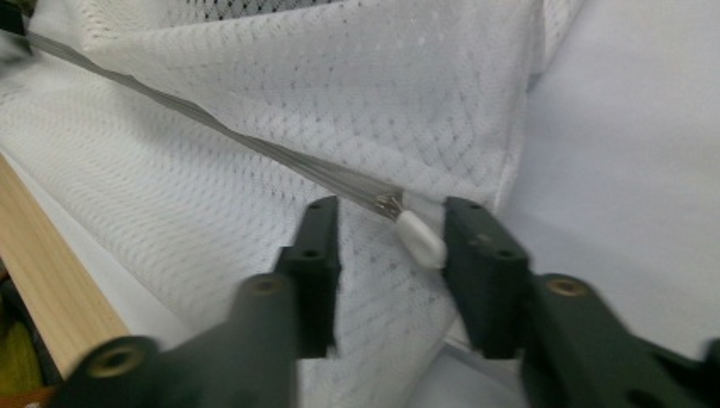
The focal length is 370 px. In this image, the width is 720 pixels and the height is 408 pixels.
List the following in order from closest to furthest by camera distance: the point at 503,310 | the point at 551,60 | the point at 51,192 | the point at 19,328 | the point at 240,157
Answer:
the point at 503,310 < the point at 551,60 < the point at 240,157 < the point at 51,192 < the point at 19,328

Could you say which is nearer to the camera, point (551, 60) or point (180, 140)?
point (551, 60)

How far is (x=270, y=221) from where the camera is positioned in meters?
0.162

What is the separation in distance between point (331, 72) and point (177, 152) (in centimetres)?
11.4

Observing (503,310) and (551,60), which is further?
(551,60)

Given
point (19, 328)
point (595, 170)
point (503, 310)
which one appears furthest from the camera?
point (19, 328)

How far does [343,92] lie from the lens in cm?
13.3

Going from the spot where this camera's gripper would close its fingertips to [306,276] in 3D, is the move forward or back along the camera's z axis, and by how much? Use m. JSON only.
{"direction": "back", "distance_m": 0.040}

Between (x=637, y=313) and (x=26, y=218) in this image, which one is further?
(x=26, y=218)

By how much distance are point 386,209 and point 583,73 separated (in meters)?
0.105

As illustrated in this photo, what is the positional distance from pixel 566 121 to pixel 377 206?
8.4 cm

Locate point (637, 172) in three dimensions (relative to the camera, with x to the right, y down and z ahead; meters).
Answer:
(0.098, -0.011, 0.129)

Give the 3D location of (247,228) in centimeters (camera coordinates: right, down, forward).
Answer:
(-5.0, 1.1, 16.4)

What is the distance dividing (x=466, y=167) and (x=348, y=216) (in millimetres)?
48

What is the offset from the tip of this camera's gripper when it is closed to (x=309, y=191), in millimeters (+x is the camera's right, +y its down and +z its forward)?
(-30, -12, 50)

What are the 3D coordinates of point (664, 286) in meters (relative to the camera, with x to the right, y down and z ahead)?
(0.093, 0.025, 0.111)

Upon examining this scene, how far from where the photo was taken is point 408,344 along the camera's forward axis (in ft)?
0.323

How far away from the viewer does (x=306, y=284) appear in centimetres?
7.3

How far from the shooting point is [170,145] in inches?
8.12

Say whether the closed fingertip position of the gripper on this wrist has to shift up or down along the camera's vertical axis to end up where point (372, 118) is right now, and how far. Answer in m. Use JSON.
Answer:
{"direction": "up", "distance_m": 0.036}

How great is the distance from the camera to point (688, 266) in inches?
4.38

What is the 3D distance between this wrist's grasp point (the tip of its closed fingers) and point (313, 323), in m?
0.046

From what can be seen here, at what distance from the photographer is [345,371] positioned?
10.0cm

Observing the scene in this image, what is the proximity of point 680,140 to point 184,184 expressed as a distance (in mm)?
215

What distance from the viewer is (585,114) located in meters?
0.145

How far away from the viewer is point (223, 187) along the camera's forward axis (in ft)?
0.598

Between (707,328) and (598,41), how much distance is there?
0.391 ft
